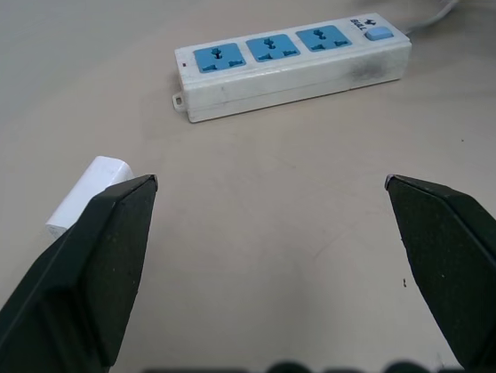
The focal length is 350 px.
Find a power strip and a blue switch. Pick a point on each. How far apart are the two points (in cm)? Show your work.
Power strip: at (244, 74), depth ≈ 24.1 cm
Blue switch: at (376, 34), depth ≈ 26.0 cm
Difference across the image ≈ 10.5 cm
Depth difference = 26.0 - 24.1 = 1.9 cm
Straight-line distance = √(difference across the image² + depth difference²) = √(10.5² + 1.9²) = 10.7 cm
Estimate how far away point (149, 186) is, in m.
0.097
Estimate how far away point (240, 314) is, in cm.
16.6
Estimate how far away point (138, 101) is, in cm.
28.0
